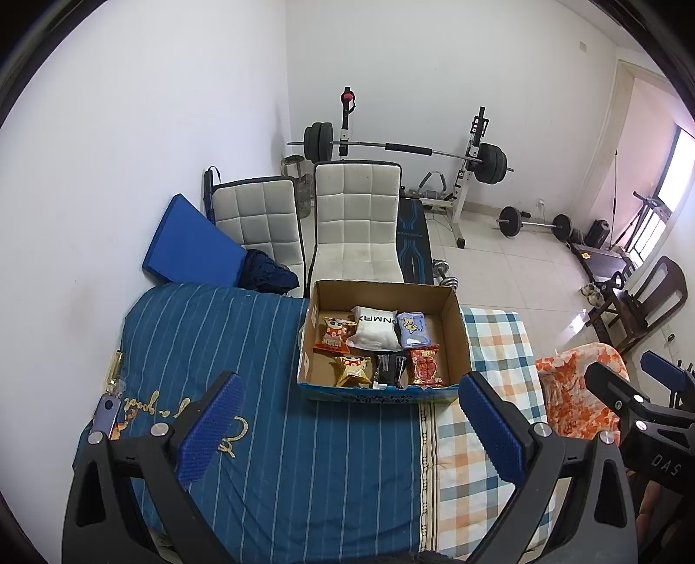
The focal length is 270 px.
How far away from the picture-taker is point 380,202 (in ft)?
3.85

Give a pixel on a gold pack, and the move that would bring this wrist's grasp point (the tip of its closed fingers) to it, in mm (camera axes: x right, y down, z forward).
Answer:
(354, 369), offset (10, 115, 399)

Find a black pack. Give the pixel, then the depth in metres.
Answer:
[389,369], 0.561 metres

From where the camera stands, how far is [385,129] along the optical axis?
181.6 cm

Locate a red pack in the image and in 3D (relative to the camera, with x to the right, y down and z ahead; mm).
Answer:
(426,365), at (167, 151, 555)

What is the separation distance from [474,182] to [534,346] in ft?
5.03

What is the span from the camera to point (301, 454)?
46.1cm

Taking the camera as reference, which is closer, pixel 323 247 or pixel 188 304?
pixel 188 304

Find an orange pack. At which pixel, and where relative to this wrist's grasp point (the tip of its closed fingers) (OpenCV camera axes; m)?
[335, 334], offset (-0.032, 0.051, 0.456)

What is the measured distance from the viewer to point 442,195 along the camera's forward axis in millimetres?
2161

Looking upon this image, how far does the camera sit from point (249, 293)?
2.317 feet

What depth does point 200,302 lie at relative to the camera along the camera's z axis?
25.87 inches

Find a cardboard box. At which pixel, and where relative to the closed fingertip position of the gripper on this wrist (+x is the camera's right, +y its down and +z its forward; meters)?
[456, 330], offset (0.241, 0.043, 0.433)

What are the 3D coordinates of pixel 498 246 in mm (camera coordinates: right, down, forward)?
(1293, -430, 2040)

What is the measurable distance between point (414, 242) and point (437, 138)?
976mm

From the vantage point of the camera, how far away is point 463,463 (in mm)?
445

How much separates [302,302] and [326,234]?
656 millimetres

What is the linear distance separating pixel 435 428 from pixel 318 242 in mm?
1037

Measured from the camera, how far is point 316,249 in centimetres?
129.3

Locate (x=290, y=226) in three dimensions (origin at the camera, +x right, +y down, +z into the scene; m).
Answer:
(-0.251, -0.295, 1.091)

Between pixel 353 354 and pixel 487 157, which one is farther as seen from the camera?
pixel 487 157

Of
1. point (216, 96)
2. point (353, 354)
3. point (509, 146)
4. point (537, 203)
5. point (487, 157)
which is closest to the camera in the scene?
point (353, 354)

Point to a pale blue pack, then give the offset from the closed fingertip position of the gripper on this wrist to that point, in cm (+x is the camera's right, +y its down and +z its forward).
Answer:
[413, 330], offset (14.7, 4.5, 47.1)
